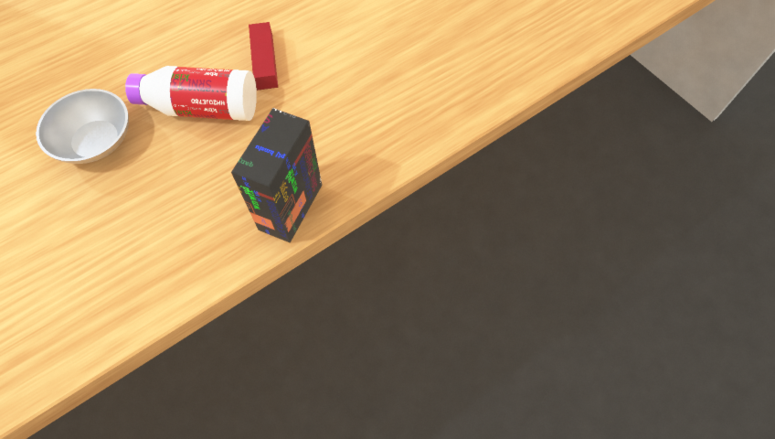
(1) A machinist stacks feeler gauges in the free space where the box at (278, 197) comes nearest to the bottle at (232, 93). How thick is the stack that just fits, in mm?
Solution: 69
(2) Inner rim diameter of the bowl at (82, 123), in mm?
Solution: 80
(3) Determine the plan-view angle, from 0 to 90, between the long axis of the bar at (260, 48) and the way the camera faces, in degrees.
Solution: 10
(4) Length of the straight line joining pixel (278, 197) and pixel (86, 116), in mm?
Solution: 262
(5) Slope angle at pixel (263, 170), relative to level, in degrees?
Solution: 0
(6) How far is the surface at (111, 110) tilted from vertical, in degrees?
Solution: 42
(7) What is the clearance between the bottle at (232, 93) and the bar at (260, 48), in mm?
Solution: 4
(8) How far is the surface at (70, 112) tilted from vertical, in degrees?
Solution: 38
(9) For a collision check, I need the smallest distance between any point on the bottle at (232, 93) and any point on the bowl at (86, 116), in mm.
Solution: 6
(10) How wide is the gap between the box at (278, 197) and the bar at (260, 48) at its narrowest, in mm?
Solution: 110
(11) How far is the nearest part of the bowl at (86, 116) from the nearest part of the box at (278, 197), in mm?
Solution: 155
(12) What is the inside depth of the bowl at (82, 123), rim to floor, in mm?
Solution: 24
